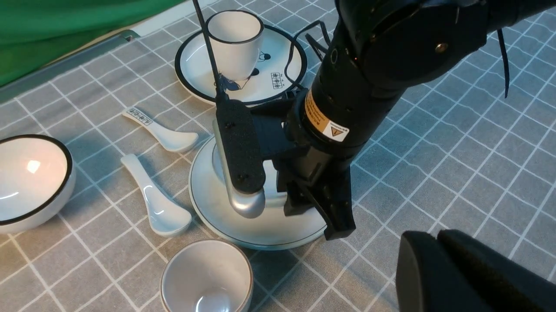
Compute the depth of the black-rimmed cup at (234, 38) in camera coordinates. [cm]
53.8

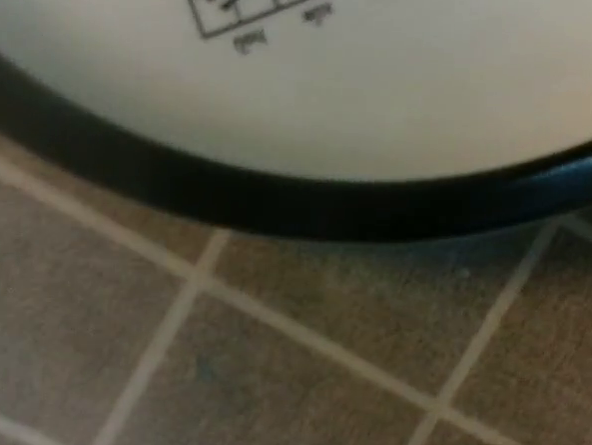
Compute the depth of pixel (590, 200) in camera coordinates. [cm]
12.5

